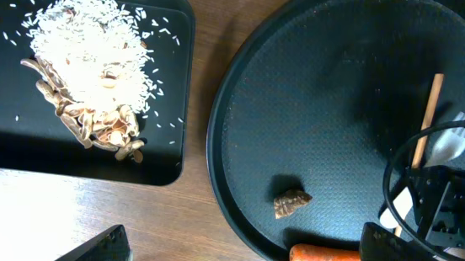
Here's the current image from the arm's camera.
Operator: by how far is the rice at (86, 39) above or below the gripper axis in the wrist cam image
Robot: up by 5 centimetres
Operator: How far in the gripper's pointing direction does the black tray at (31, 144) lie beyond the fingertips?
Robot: 20 centimetres
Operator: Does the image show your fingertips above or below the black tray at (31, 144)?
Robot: below
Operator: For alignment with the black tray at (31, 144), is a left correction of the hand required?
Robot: yes
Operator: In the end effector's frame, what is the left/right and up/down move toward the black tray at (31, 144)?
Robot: left by 24 centimetres, down by 7 centimetres
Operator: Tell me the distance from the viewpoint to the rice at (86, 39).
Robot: 27 centimetres
